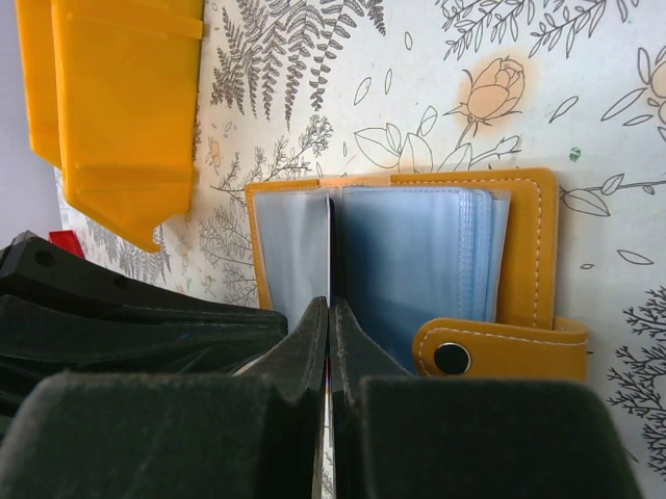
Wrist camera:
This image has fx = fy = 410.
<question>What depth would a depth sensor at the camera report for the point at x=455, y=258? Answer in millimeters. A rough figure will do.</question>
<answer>124 millimeters</answer>
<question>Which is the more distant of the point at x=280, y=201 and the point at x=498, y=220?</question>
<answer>the point at x=280, y=201</answer>
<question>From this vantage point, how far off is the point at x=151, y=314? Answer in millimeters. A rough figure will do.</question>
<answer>186 millimeters</answer>
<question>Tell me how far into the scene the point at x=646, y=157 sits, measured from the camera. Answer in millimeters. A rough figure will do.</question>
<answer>99 millimeters</answer>
